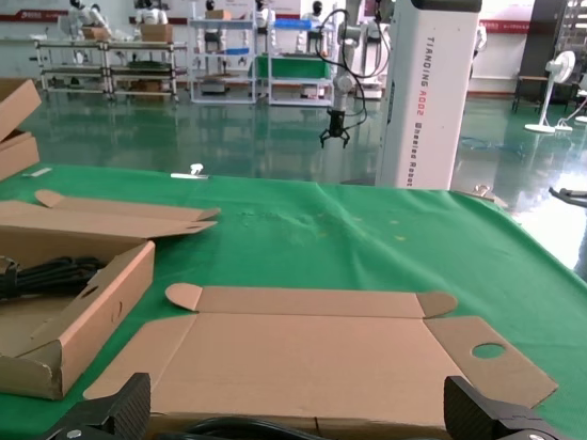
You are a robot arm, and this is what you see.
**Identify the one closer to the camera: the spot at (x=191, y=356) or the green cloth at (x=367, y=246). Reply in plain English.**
Looking at the spot at (x=191, y=356) and the green cloth at (x=367, y=246), the camera sits closer to the spot at (x=191, y=356).

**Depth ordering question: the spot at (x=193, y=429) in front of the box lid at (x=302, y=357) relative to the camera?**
Yes.

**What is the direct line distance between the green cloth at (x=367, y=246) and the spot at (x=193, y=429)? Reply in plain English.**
The direct distance between the green cloth at (x=367, y=246) and the spot at (x=193, y=429) works out to 0.363 m.

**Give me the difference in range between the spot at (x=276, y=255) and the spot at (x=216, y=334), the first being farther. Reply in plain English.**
Subtracting the depth of the spot at (x=216, y=334) from that of the spot at (x=276, y=255) gives 0.159 m.

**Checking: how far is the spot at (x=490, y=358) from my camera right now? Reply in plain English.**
The spot at (x=490, y=358) lies at roughly 0.345 m from the camera.

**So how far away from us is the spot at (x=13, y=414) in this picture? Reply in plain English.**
The range from the camera to the spot at (x=13, y=414) is 0.290 m.

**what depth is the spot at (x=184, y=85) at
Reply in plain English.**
The range from the camera to the spot at (x=184, y=85) is 4.719 m.

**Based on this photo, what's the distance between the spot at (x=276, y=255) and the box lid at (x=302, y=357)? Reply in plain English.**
In the real scene, the spot at (x=276, y=255) and the box lid at (x=302, y=357) are separated by 0.202 m, point to point.

